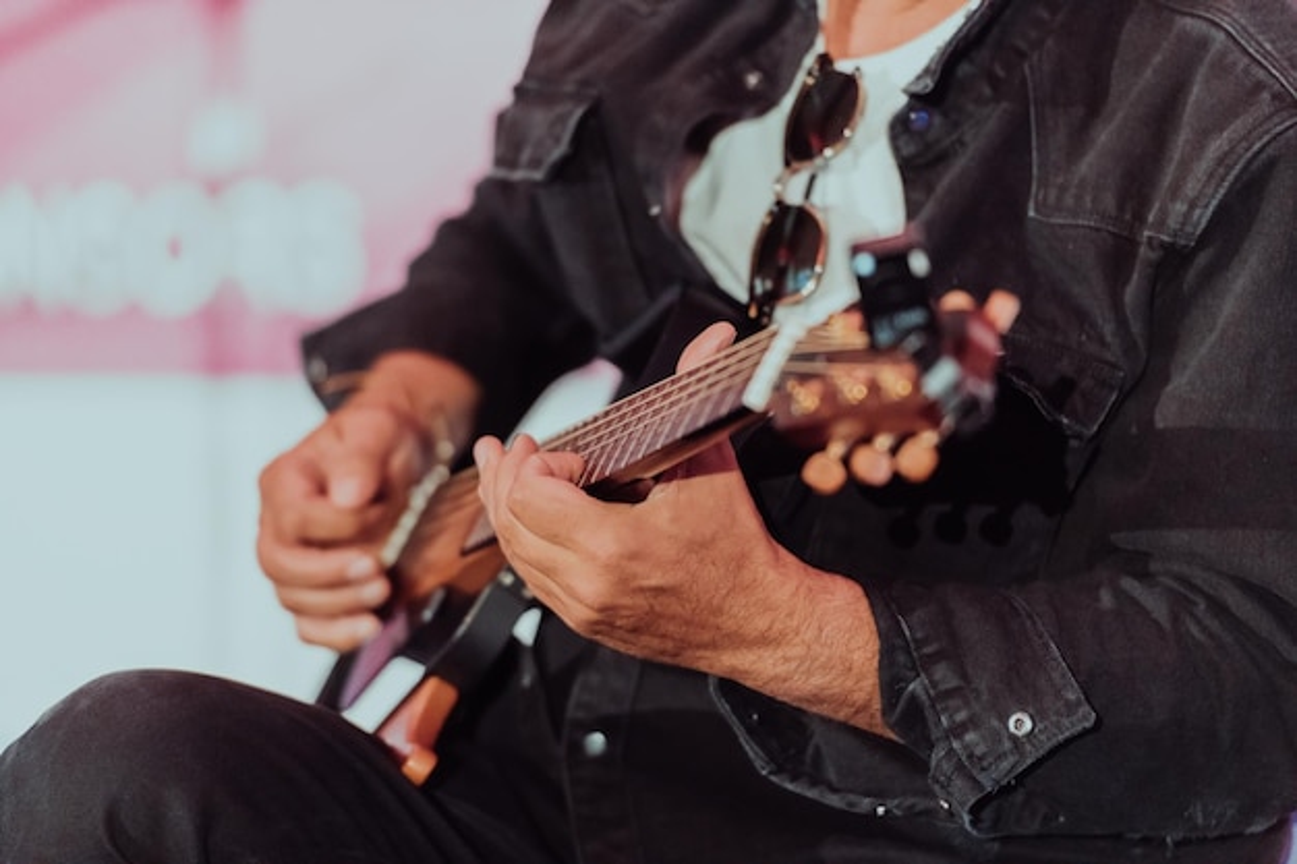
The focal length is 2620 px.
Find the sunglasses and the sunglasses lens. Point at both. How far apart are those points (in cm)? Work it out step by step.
Sunglasses: pixel (800, 220), depth ≈ 132.7 cm
Sunglasses lens: pixel (788, 255), depth ≈ 132.8 cm
Offset across the image ≈ 1.9 cm
Depth offset = 132.8 - 132.7 = 0.1 cm
Distance = √(offset across the image² + depth offset²) = √(1.9² + 0.1²) = 1.9 cm
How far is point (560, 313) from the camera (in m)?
1.574
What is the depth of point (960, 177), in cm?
129.0
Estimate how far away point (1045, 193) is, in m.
1.265
